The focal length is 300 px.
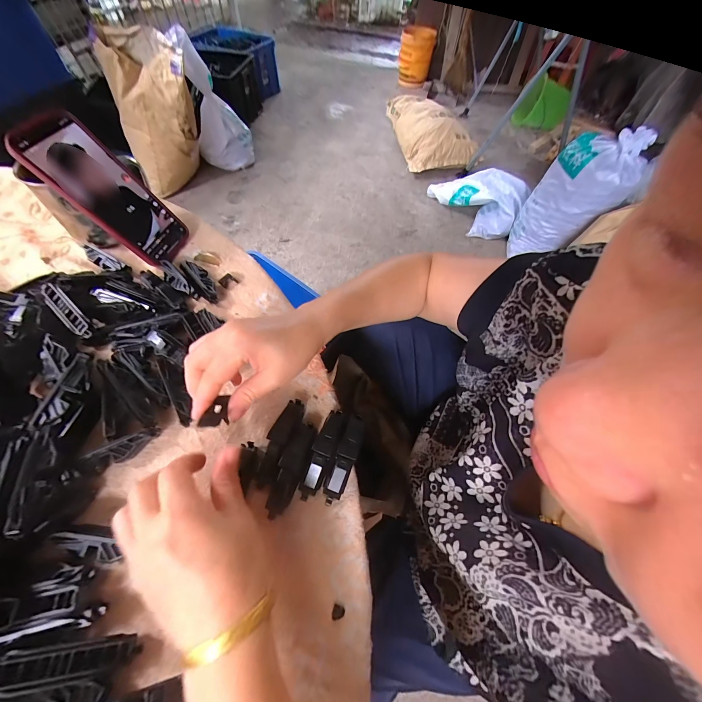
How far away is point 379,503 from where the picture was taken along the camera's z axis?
441 millimetres

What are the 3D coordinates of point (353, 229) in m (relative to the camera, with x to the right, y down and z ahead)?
(0.011, -0.624, 1.530)

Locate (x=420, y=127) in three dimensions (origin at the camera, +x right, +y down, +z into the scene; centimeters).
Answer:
(54.1, -174.7, 232.6)

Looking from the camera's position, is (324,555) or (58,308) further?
(58,308)

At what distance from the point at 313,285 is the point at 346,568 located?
4.169 feet

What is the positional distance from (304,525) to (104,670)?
0.146m

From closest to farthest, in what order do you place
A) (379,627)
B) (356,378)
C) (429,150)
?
(379,627) → (356,378) → (429,150)

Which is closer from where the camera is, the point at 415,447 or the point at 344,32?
the point at 415,447

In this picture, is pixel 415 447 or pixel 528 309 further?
pixel 415 447

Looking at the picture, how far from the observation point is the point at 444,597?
308 mm

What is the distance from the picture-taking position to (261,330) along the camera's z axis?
25.5cm

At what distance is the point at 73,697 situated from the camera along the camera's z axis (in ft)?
0.599

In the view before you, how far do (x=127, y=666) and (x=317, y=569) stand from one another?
132 mm

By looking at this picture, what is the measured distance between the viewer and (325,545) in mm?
245

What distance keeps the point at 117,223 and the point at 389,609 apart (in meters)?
0.598

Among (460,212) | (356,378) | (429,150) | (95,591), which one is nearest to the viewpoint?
(95,591)

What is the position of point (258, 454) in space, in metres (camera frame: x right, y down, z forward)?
(-0.086, 0.097, 0.278)

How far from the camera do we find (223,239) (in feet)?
1.349

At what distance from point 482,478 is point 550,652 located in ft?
0.401

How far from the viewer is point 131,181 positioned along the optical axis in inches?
13.76

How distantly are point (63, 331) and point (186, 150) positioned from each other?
1.301m

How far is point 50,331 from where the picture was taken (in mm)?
301

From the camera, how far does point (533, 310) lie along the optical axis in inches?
10.07
